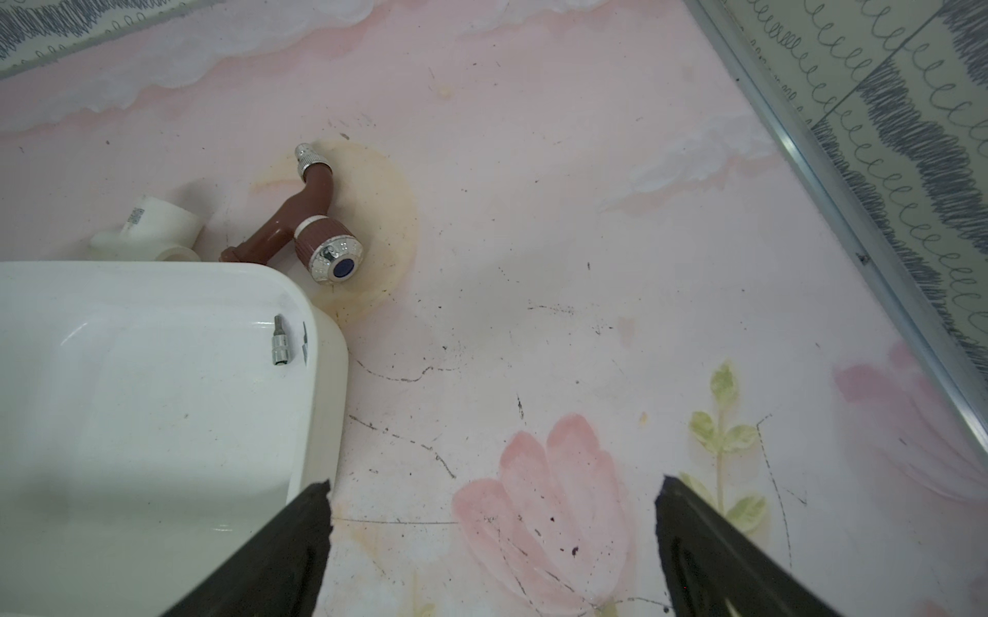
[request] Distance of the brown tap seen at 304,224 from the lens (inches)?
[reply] 9.1 inches
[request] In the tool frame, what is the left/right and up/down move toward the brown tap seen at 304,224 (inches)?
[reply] 5.0 inches left and 1.1 inches up
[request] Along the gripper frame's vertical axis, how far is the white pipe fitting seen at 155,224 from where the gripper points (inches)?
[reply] 1.0 inches up
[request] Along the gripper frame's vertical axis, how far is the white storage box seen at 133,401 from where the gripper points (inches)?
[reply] 3.1 inches down
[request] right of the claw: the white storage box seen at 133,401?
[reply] no
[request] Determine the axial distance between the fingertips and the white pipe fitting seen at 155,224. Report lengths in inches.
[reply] 6.7 inches
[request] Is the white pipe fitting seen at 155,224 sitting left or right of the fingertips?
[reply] left
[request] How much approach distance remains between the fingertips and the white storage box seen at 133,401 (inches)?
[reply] 4.8 inches
